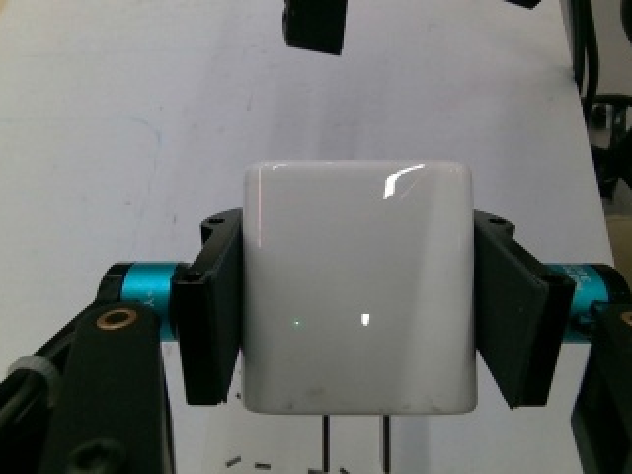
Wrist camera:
The glossy white cube charger at (360, 287) vs the surface at (184, 176): is the first one nearer the camera? Write 1 for yes and 0 for no. -> 1
how far is the surface at (224, 445) from the glossy white cube charger at (360, 287) in real life -> approx. 15.8 centimetres
Guess how far the surface at (340, 76) is from the lens. -> approx. 33.0 centimetres
Check whether the distance from the camera to the surface at (14, 352) is below 10 centimetres. Write 1 for yes and 0 for no. -> 0
How far does the camera sit from the surface at (283, 425)? -> approx. 20.7 centimetres
How far does the surface at (417, 206) lie from the point of view of this shot? -> approx. 8.8 centimetres
